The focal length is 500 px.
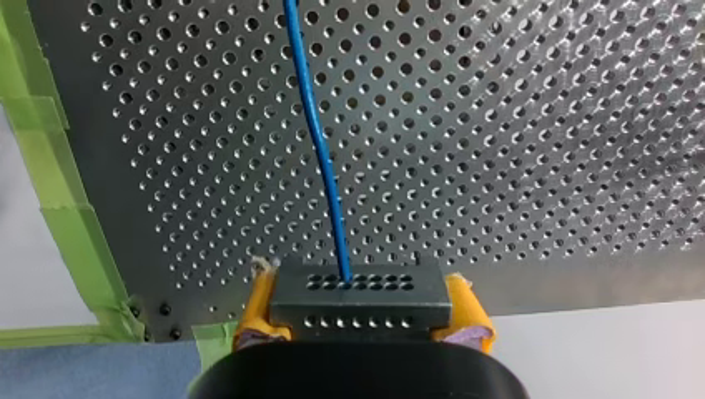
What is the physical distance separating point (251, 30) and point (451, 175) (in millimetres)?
180

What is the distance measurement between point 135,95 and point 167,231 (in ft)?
0.381

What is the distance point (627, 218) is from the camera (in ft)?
1.351

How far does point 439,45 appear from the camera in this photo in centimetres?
34.1

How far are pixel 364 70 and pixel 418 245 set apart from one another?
155mm

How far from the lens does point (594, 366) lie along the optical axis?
50.2 centimetres

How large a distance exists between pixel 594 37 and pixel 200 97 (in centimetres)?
27.4

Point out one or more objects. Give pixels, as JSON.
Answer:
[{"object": "dark grey perforated connector block", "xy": [358, 288]}, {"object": "thin blue cable", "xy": [321, 142]}]

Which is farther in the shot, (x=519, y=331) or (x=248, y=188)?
(x=519, y=331)

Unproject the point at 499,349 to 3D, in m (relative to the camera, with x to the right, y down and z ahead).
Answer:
(0.142, 0.133, 0.489)

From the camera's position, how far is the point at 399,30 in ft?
1.101

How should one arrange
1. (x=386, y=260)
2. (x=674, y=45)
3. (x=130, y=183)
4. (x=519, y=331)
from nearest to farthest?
(x=674, y=45) → (x=130, y=183) → (x=386, y=260) → (x=519, y=331)

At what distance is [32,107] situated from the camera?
1.189 feet

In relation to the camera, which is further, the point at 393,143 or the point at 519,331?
the point at 519,331

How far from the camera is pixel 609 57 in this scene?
34.5cm

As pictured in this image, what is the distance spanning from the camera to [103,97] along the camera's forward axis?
14.14 inches

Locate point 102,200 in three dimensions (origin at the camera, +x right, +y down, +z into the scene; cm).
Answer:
(-20.2, -1.1, 40.3)

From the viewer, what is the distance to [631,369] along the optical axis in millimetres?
505
